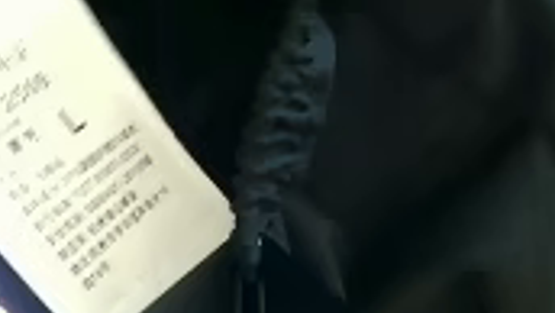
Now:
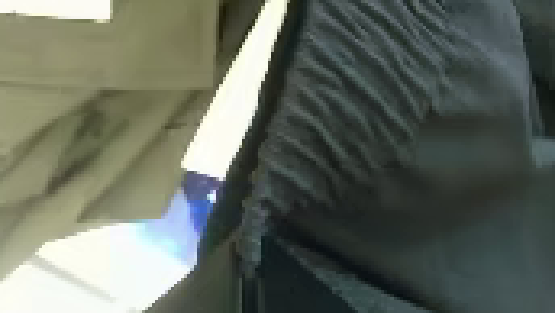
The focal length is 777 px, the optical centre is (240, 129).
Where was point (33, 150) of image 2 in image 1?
out of view
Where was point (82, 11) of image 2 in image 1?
out of view
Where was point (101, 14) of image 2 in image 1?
out of view
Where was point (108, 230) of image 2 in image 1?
out of view
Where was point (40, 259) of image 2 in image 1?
out of view
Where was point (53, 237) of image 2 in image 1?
out of view
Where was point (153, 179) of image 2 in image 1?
out of view
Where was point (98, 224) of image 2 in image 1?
out of view
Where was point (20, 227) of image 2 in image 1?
out of view
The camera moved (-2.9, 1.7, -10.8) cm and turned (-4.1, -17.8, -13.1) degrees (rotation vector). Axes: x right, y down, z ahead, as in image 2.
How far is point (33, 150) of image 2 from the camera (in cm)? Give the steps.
In image 1: out of view, so can't triangulate
Depth ≈ 31.4 cm
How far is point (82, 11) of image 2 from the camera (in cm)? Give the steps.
In image 1: out of view, so can't triangulate
Depth ≈ 29.8 cm
